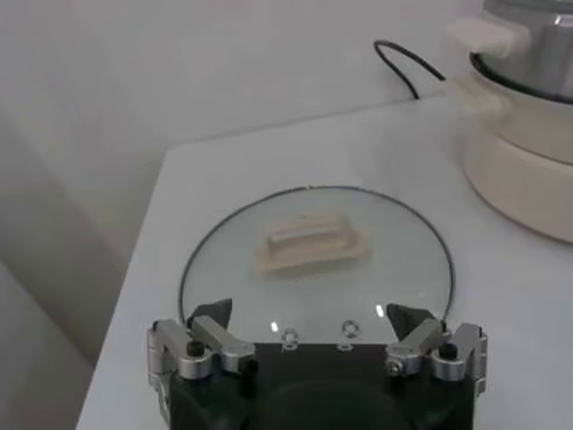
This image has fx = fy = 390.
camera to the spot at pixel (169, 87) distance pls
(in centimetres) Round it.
Roughly 63 centimetres from the viewpoint.
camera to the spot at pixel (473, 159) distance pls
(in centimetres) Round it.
Roughly 45 centimetres from the viewpoint.
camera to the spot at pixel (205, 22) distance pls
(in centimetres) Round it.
Roughly 58 centimetres from the viewpoint.
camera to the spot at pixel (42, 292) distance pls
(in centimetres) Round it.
Roughly 85 centimetres from the viewpoint.
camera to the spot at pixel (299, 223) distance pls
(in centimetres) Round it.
Roughly 37 centimetres from the viewpoint.
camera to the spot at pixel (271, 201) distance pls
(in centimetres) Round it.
Roughly 50 centimetres from the viewpoint.
